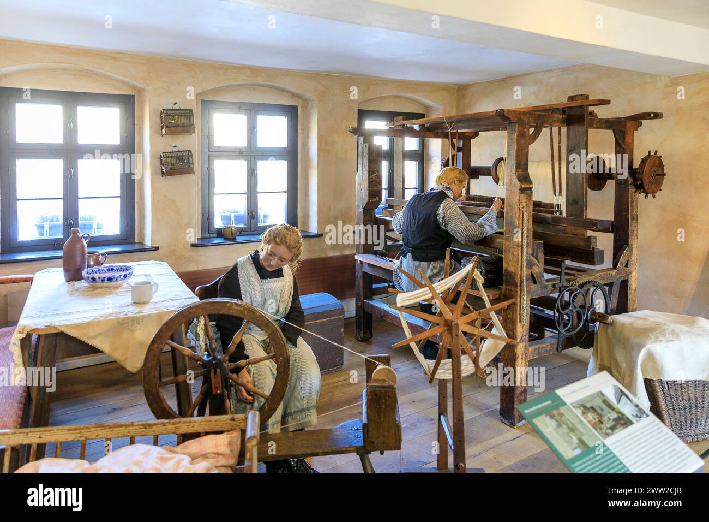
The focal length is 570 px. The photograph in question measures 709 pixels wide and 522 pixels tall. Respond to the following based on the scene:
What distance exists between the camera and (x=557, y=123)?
3.80 meters

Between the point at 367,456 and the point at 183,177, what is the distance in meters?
3.77

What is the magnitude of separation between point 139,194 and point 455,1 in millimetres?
3607

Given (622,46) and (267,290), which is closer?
(267,290)

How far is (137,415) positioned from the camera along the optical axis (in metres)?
3.89

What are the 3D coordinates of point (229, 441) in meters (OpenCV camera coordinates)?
(-0.42, 0.61, 1.94)

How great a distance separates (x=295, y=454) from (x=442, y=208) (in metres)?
2.54

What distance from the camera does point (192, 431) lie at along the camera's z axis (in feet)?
6.26

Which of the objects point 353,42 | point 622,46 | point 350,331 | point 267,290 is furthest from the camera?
point 350,331

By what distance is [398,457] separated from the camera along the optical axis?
337cm

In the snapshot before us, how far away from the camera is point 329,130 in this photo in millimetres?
6133

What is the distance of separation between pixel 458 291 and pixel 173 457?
289cm

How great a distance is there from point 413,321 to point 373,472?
7.18 feet

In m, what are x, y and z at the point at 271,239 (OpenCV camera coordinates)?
(-0.44, -0.11, 3.00)

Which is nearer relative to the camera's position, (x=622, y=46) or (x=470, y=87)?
(x=622, y=46)

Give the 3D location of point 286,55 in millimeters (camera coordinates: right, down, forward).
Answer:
(-612, -1845, 5133)

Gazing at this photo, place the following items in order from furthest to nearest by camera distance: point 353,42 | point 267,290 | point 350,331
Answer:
point 350,331, point 353,42, point 267,290

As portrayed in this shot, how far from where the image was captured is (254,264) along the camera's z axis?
3.12 meters

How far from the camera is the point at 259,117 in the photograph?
6016mm

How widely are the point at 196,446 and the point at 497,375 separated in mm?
2785

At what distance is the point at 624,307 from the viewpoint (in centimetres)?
431

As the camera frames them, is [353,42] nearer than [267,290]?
No

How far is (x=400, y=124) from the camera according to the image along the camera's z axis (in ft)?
16.5
